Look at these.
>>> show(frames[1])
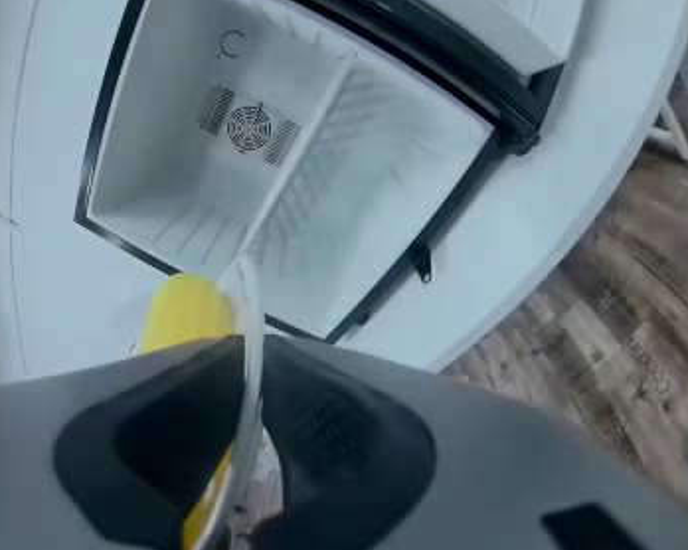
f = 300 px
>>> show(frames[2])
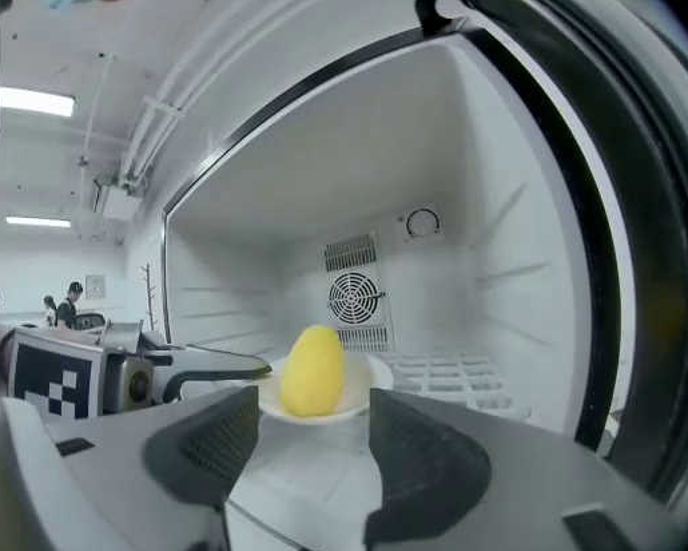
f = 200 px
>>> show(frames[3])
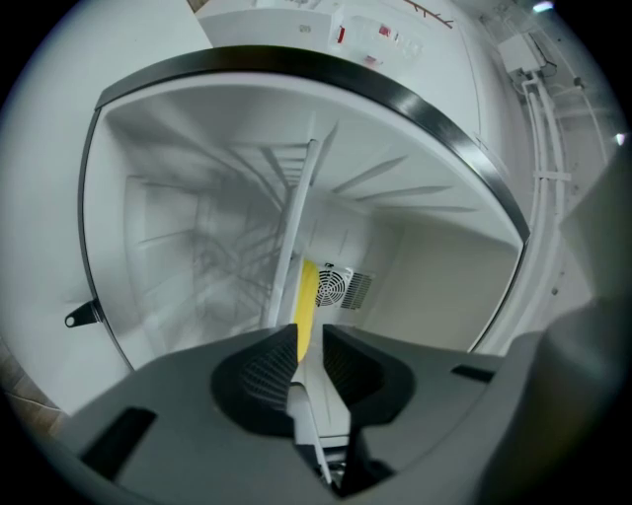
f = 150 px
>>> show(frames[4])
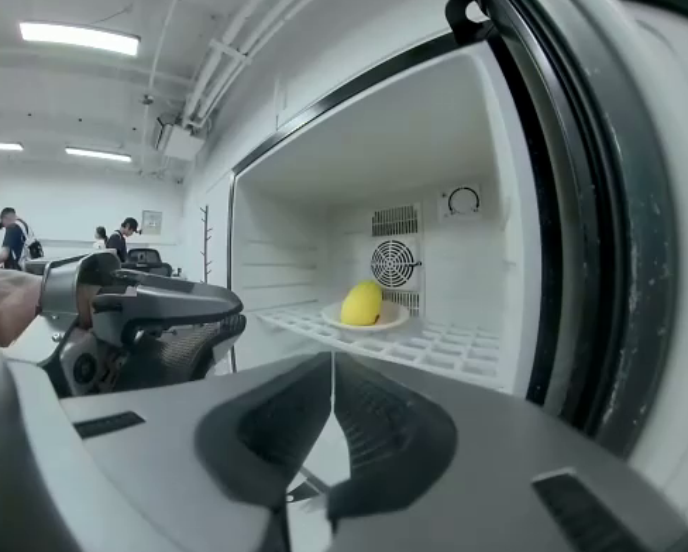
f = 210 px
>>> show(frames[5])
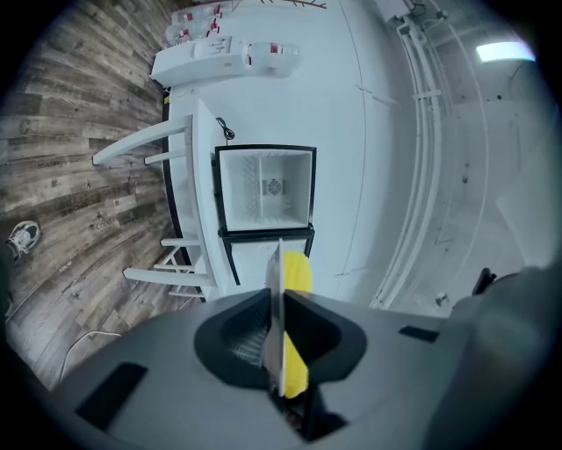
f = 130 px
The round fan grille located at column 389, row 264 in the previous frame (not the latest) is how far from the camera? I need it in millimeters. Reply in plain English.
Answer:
From where the picture was taken, the round fan grille located at column 389, row 264 in the previous frame (not the latest) is about 367 millimetres away.
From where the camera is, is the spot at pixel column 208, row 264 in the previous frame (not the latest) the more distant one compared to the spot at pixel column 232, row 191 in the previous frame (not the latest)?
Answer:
yep
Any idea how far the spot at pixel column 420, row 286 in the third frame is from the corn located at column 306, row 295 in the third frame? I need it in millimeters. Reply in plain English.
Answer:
The actual distance between the spot at pixel column 420, row 286 in the third frame and the corn located at column 306, row 295 in the third frame is close to 191 millimetres.
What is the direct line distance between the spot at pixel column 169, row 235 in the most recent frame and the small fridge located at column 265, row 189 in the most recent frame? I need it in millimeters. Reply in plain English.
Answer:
Measured point to point, the spot at pixel column 169, row 235 in the most recent frame and the small fridge located at column 265, row 189 in the most recent frame are 1129 millimetres apart.
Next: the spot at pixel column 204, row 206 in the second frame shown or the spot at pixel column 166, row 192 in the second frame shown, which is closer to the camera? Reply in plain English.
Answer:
Of the spot at pixel column 204, row 206 in the second frame shown and the spot at pixel column 166, row 192 in the second frame shown, the camera is closer to the spot at pixel column 204, row 206 in the second frame shown.
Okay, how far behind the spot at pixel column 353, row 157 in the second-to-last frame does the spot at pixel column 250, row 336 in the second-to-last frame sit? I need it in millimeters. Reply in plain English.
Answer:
Relative to the spot at pixel column 353, row 157 in the second-to-last frame, the spot at pixel column 250, row 336 in the second-to-last frame is further back by 108 millimetres.
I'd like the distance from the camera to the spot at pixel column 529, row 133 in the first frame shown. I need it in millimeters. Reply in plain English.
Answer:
The distance from the camera to the spot at pixel column 529, row 133 in the first frame shown is 294 millimetres.
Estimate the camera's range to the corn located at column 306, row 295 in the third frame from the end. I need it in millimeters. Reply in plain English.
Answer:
The distance from the camera to the corn located at column 306, row 295 in the third frame from the end is 198 millimetres.
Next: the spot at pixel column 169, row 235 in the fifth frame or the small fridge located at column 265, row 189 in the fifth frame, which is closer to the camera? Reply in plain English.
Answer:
Of the spot at pixel column 169, row 235 in the fifth frame and the small fridge located at column 265, row 189 in the fifth frame, the camera is closer to the small fridge located at column 265, row 189 in the fifth frame.
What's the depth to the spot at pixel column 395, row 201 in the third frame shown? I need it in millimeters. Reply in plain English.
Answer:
The distance between the lens and the spot at pixel column 395, row 201 in the third frame shown is 158 millimetres.
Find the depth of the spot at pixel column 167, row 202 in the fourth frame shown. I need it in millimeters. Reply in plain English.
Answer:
From where the picture was taken, the spot at pixel column 167, row 202 in the fourth frame shown is about 3484 millimetres away.
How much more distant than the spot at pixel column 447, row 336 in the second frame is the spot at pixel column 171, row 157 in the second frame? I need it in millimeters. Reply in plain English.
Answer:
Relative to the camera, the spot at pixel column 171, row 157 in the second frame is deeper than the spot at pixel column 447, row 336 in the second frame by 1436 millimetres.
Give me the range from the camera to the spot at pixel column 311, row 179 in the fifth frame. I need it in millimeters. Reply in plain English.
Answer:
The spot at pixel column 311, row 179 in the fifth frame sits 612 millimetres from the camera.
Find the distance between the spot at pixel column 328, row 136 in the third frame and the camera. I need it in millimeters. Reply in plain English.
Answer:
The spot at pixel column 328, row 136 in the third frame is at a depth of 72 millimetres.
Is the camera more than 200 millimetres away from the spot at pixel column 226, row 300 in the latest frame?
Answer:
nope
